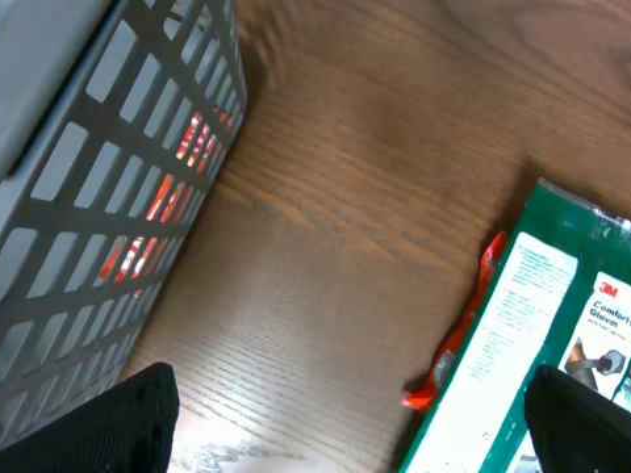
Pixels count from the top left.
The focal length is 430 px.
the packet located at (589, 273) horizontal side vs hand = right
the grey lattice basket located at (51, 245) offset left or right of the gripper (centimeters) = left: 10.4
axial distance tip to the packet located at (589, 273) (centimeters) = 21.3
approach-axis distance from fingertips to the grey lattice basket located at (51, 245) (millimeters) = 62
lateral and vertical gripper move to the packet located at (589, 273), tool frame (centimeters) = right: 18.7, then down: 9.9
